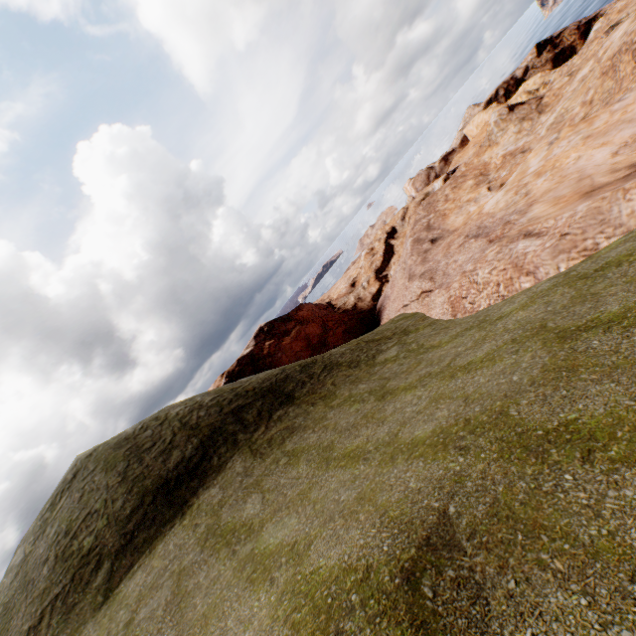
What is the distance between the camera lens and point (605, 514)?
3.31 metres

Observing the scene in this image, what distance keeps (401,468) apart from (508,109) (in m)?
40.4

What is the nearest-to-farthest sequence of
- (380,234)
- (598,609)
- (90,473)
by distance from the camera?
(598,609)
(90,473)
(380,234)

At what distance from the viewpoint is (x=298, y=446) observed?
1165 centimetres

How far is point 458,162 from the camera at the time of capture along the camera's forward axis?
5419 cm

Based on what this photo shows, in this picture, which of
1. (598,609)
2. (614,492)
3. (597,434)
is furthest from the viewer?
(597,434)

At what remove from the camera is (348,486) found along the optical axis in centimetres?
713

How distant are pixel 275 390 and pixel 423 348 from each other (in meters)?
7.89

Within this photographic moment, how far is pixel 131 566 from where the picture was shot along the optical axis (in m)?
10.9

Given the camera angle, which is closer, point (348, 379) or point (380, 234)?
point (348, 379)

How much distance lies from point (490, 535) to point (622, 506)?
1364mm

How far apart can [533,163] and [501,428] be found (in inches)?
799

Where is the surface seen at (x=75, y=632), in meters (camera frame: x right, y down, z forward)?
(-7.47, 9.67, 9.78)

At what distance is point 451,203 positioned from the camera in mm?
30781

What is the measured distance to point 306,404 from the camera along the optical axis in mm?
14539

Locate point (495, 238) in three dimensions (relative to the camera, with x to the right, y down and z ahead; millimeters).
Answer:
(8446, -3761, 15141)

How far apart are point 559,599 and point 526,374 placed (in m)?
4.07

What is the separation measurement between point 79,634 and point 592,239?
19.9 m

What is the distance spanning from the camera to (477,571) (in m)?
3.50

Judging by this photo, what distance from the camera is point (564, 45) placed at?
6003cm

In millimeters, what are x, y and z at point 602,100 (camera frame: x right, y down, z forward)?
(16703, -12739, 18656)

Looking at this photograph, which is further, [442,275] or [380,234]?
[380,234]

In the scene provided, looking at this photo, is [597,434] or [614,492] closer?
[614,492]
